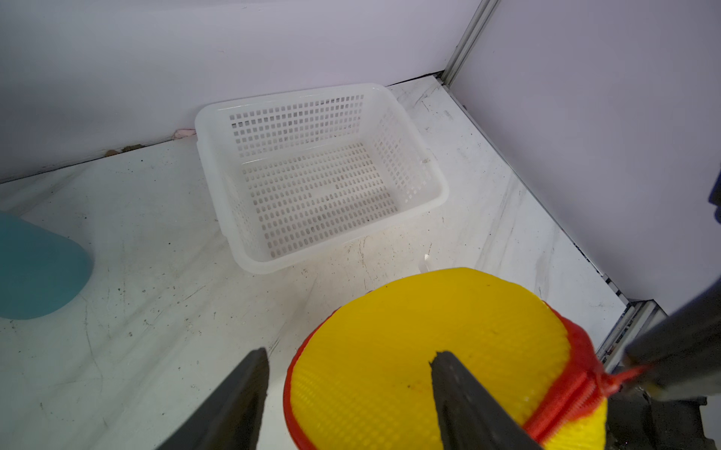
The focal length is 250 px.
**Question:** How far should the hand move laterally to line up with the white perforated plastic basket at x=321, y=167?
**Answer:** left by 6.6 cm

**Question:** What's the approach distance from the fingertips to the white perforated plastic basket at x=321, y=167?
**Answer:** about 44.0 cm

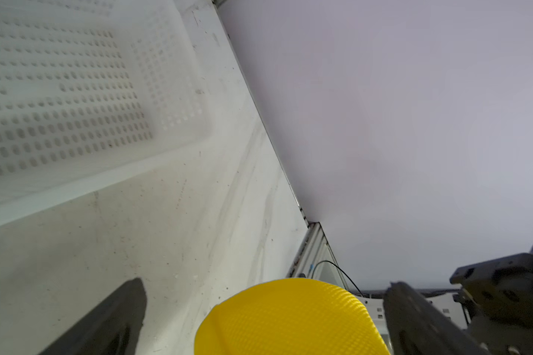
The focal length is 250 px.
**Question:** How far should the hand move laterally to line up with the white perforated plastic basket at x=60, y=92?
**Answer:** left by 26.7 cm

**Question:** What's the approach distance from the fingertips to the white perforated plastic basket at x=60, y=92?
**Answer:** about 25.8 cm

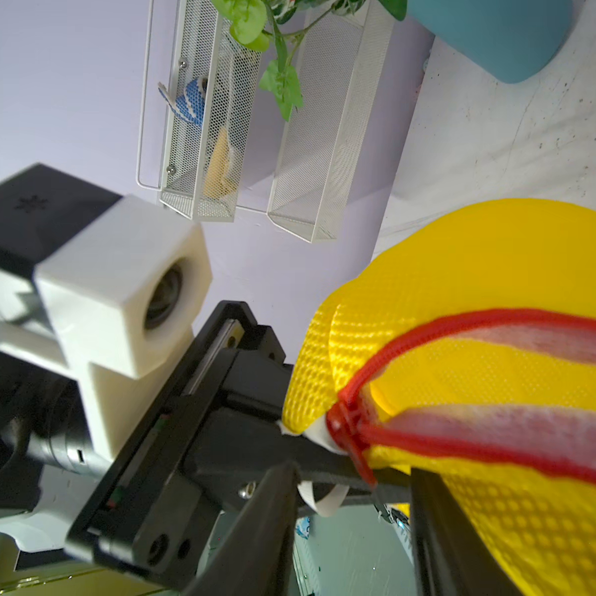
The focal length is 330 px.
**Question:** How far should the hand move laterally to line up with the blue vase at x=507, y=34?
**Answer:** right by 16.9 cm

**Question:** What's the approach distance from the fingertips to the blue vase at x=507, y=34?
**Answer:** about 37.6 cm

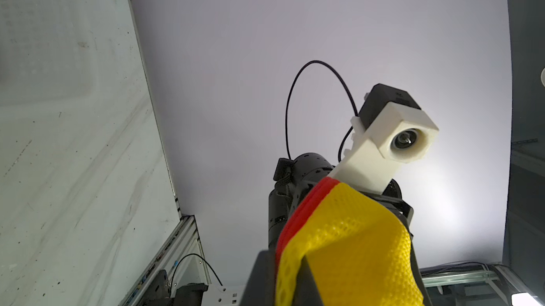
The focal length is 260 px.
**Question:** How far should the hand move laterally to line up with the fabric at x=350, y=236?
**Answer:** right by 2.5 cm

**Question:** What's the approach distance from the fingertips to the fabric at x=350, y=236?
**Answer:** about 0.8 cm

